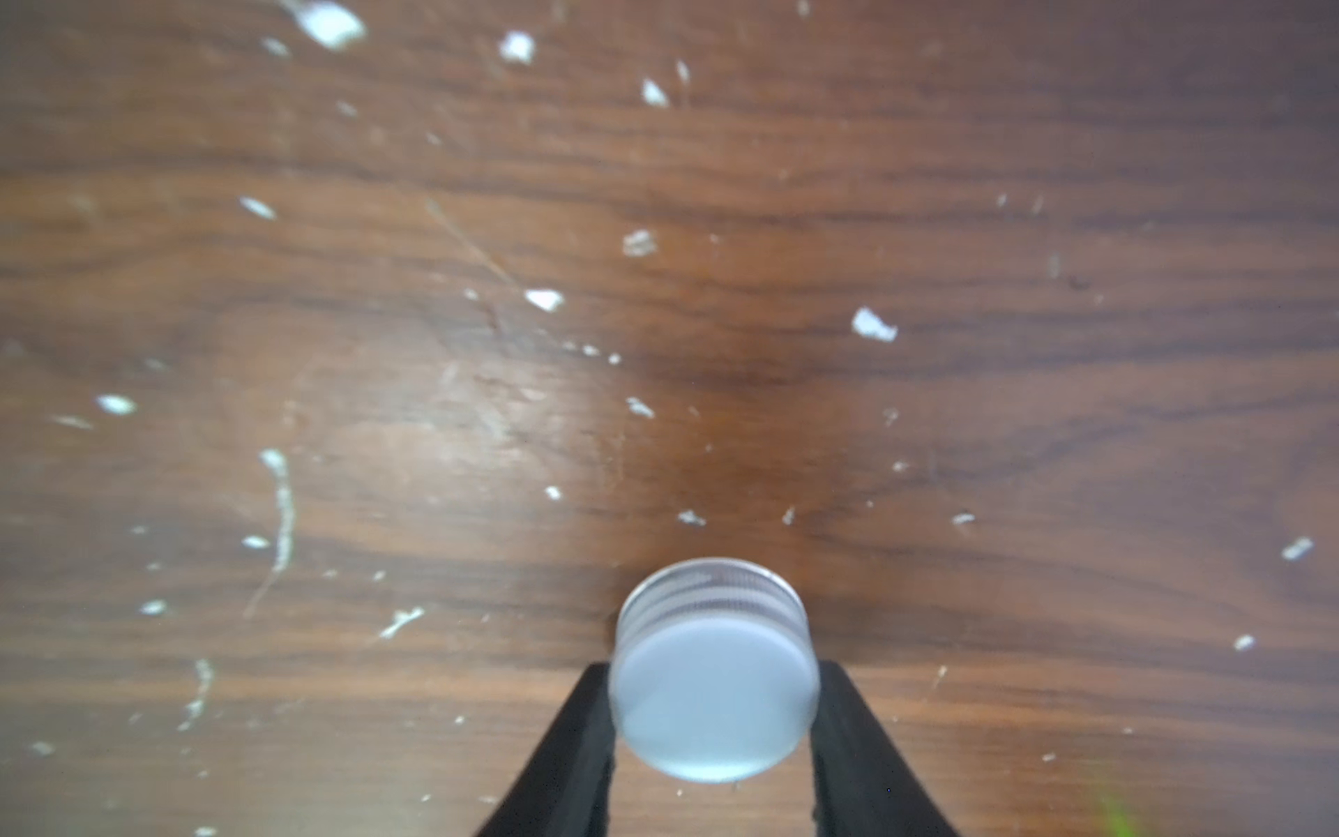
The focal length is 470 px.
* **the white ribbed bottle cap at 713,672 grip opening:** 37 millimeters
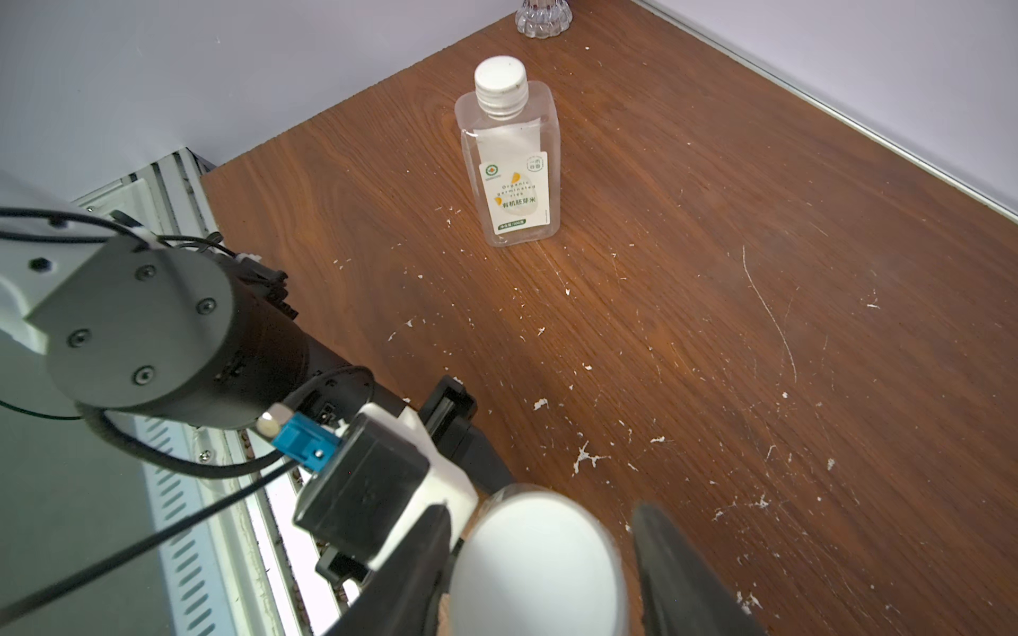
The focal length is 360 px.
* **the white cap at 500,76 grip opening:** 39 millimeters
